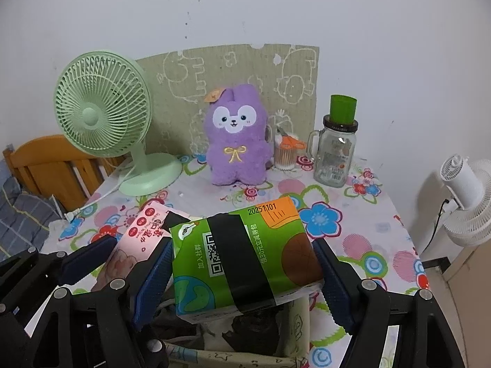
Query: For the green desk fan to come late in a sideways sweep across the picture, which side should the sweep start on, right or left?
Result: Right.
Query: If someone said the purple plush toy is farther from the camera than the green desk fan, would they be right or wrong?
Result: Right.
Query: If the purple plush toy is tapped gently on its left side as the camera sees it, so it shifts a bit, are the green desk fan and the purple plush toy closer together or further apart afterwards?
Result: Further apart.
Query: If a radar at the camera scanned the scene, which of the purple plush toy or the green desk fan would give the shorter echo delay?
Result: The green desk fan.
